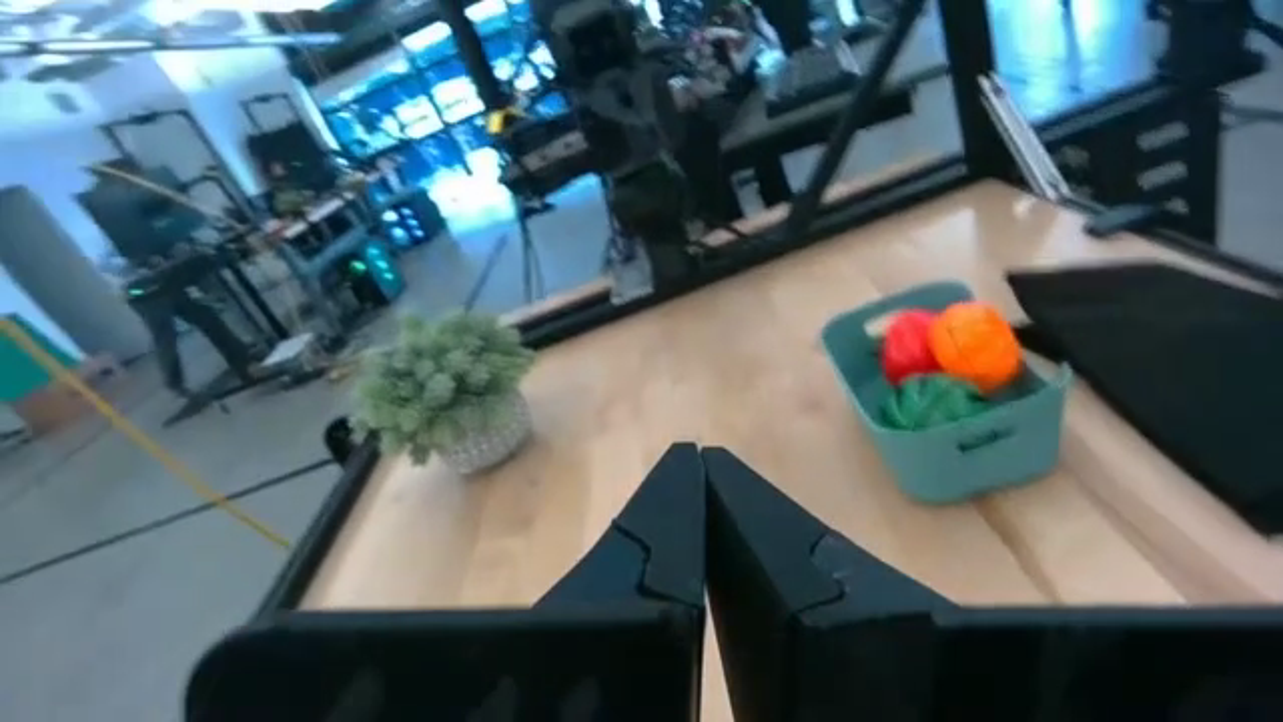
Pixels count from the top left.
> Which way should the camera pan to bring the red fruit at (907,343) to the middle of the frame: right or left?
Right
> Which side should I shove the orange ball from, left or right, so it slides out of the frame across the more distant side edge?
Right
